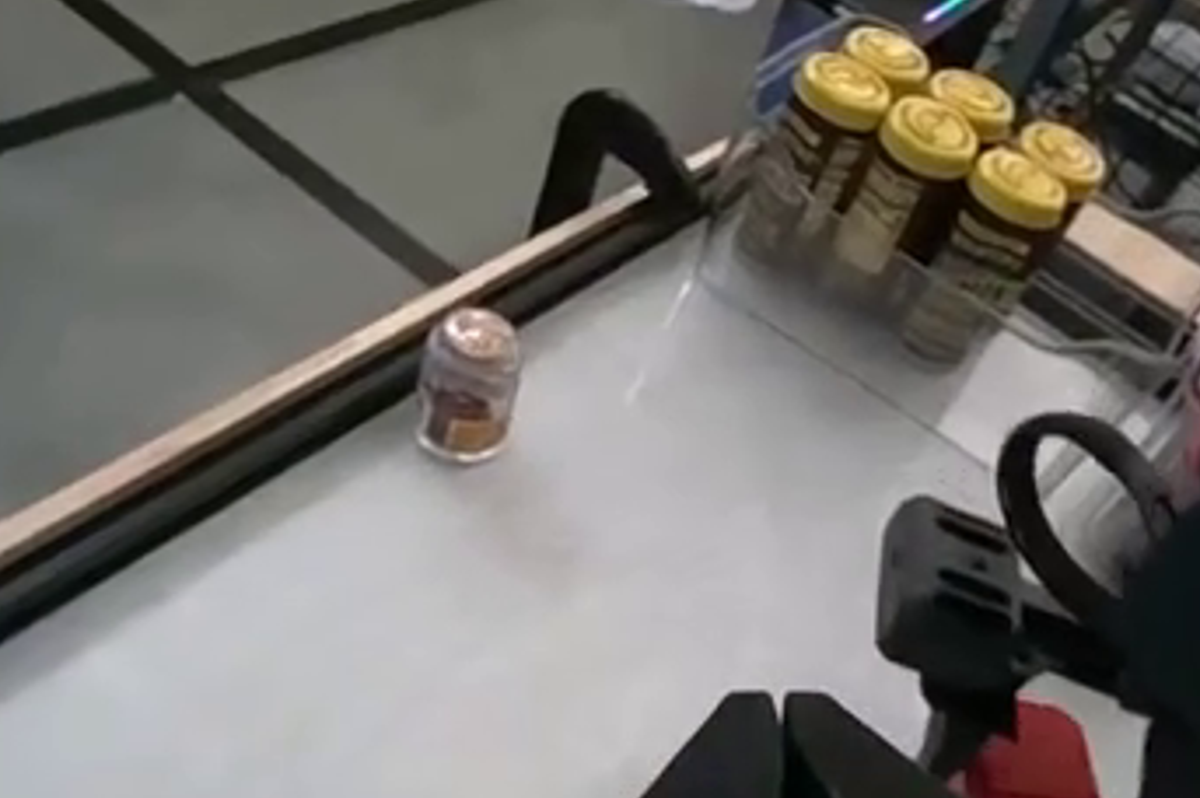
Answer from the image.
> Is the yellow-lidded seasoning jar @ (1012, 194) more than 2.1cm in width?
Yes.
> So if the yellow lid @ (841, 89) were to go to where the yellow-lidded seasoning jar @ (1012, 194) is, what's that move in the camera's left/right, up/down and forward/back? (in cm)
Right by 8.2cm; down by 5.7cm; back by 1.4cm.
